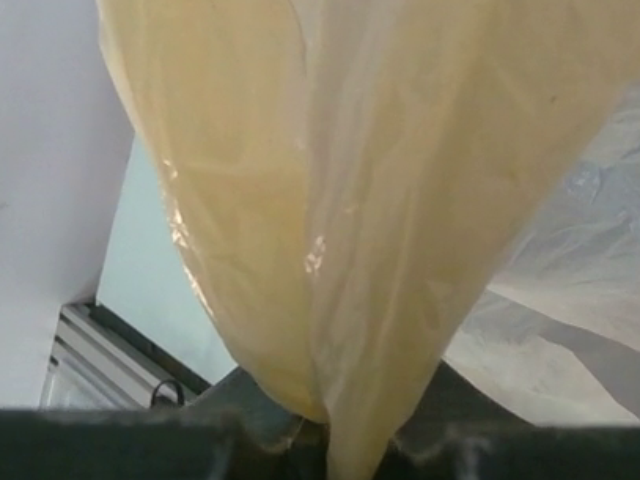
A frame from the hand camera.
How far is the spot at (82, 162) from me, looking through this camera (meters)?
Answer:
0.831 m
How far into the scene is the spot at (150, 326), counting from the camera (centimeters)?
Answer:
78.2 cm
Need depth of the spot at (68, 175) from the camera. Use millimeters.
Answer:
823 mm
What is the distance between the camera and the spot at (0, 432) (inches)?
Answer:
1.4 in
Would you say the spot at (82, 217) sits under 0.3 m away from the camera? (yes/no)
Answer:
no
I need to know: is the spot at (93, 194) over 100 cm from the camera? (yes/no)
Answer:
no
